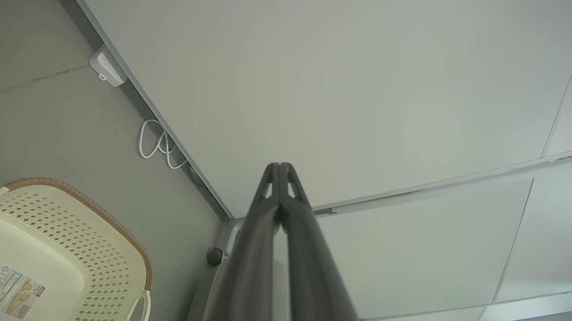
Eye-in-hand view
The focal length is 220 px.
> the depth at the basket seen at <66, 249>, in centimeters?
39.7 cm
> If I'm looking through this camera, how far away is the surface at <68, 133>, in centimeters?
47.8 cm
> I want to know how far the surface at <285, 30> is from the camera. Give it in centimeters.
53.9 cm
